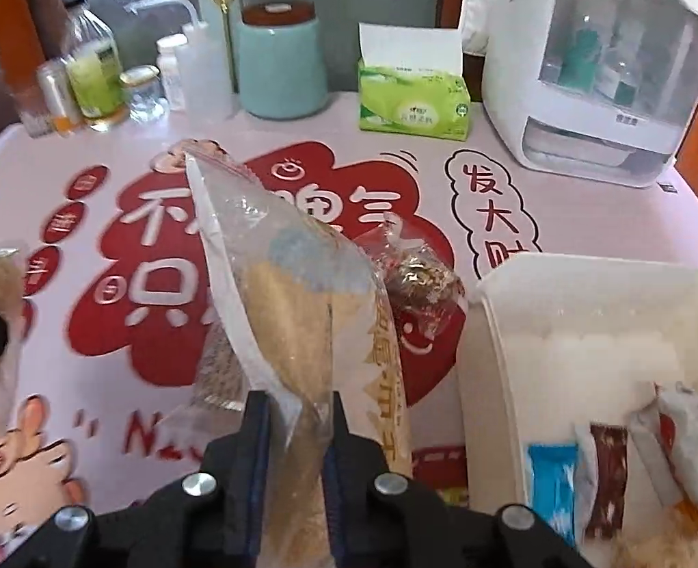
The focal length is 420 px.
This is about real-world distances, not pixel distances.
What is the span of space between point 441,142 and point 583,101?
17.7 cm

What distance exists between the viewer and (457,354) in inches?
10.89

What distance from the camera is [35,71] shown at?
0.449m

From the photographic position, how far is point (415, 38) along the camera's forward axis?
43.3cm

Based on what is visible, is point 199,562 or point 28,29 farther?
point 28,29

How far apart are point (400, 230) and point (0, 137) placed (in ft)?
2.183

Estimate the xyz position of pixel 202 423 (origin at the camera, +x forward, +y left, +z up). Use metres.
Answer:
(0.226, 0.085, -0.083)

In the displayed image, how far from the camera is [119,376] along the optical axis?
0.860 feet

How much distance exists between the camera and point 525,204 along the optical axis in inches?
15.90

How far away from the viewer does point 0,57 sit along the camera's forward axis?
16.17 inches

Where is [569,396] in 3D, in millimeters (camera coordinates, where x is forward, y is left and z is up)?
(270, -164, -80)

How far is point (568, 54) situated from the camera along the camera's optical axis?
33.4 cm

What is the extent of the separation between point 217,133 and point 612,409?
1.609ft

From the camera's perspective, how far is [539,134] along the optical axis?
1.325ft

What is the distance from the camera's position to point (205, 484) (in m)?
0.073

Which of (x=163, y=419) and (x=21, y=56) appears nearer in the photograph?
(x=163, y=419)

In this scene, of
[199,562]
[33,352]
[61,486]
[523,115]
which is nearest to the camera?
[199,562]

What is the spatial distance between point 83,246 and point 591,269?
42.5cm

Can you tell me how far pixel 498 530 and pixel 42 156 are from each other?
2.049ft

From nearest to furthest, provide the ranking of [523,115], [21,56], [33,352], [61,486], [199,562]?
[199,562]
[61,486]
[33,352]
[523,115]
[21,56]

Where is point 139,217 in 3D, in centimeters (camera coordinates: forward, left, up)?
(36.5, 20.1, 6.6)

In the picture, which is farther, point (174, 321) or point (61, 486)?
point (174, 321)

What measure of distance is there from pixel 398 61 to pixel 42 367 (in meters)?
0.478
